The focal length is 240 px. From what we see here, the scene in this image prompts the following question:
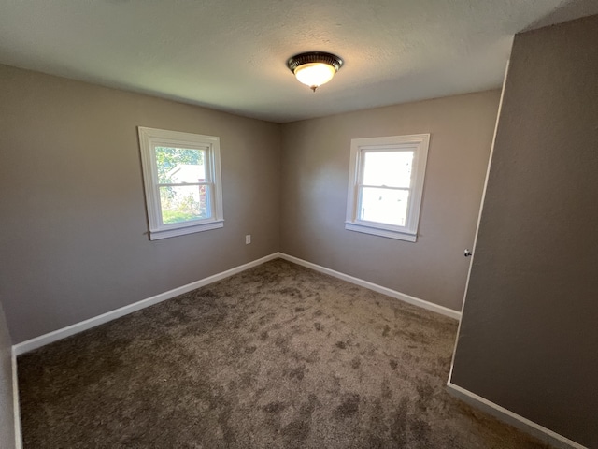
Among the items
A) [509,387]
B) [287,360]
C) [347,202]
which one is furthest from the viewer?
[347,202]

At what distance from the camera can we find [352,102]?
2529 millimetres

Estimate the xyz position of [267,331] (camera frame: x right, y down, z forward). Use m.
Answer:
(-0.30, 1.03, 2.28)

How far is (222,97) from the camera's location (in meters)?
2.40

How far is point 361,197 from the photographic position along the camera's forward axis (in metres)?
3.08

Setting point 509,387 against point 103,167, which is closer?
point 509,387

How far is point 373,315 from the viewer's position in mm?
2549

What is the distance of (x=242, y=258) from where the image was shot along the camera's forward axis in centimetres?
362

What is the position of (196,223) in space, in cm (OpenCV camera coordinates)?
(-128, -2, 296)

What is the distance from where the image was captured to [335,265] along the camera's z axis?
344 centimetres

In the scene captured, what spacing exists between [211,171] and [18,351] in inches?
92.3

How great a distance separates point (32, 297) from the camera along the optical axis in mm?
1958

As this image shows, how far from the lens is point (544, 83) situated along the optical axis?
1.18 metres

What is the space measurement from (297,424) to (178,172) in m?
2.64

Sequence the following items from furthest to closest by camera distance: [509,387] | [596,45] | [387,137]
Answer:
1. [387,137]
2. [509,387]
3. [596,45]

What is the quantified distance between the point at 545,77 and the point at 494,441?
1996mm

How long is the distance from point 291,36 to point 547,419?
2.61 metres

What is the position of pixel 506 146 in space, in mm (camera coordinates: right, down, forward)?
(1137, -427, 1297)

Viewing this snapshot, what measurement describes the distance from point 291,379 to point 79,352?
1.79 m

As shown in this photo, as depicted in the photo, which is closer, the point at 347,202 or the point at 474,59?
the point at 474,59

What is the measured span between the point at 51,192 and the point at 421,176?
134 inches

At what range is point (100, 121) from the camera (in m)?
2.11

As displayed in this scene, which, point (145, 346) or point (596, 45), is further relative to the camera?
point (145, 346)
